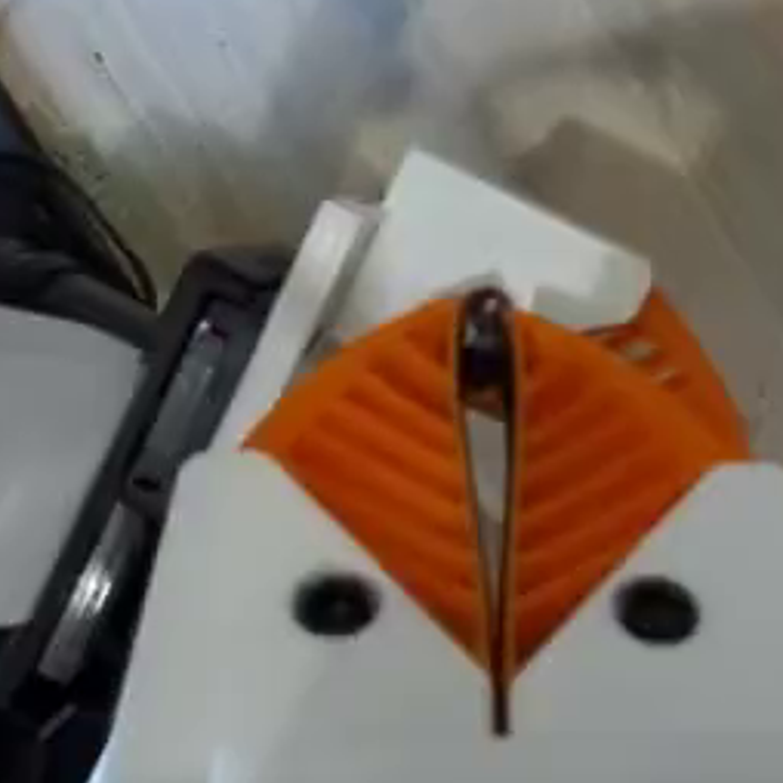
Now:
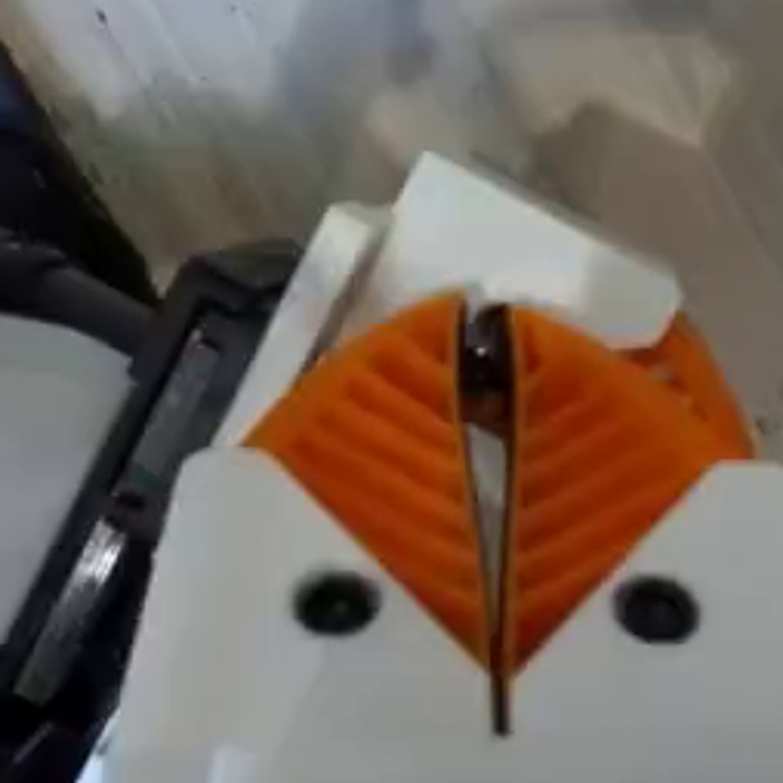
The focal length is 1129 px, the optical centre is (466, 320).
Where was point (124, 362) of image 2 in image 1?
[135, 354]
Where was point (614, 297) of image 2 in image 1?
[592, 281]
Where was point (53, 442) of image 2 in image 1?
[76, 432]
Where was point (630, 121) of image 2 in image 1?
[605, 137]
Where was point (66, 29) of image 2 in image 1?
[64, 70]
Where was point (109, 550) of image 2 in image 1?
[127, 532]
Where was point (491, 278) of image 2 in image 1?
[478, 268]
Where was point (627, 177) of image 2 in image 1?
[605, 190]
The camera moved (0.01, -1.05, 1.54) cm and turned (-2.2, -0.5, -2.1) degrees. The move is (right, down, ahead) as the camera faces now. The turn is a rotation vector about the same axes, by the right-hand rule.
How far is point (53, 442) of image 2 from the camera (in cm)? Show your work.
Match in image 1: (76, 432)
Lens distortion: small
With the camera's turn undone = (76, 432) rotated by (2.2, 0.5, 2.1) degrees = (85, 374)
Shift in y = 374 - 442 = -68 px
Pixels from centre = 374 - 320 = 54 px
Depth = (focal length * move down - pixels from centre * move ahead) / shift = (1129 * (-1.05) - 54 * 1.54) / (-68) = (-1185.45 - 83.16) / (-68) = -1268.61 / (-68) = 18.7 cm
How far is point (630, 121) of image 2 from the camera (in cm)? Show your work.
Match in image 1: (605, 137)
Lens distortion: small
With the camera's turn undone = (605, 137) rotated by (2.2, 0.5, 2.1) degrees = (623, 97)
Shift in y = 97 - 121 = -24 px
Pixels from centre = 97 - 320 = -223 px
Depth = (focal length * move down - pixels from centre * move ahead) / shift = (1129 * (-1.05) - (-223) * 1.54) / (-24) = (-1185.45 - (-343.42)) / (-24) = -842.03 / (-24) = 35.1 cm
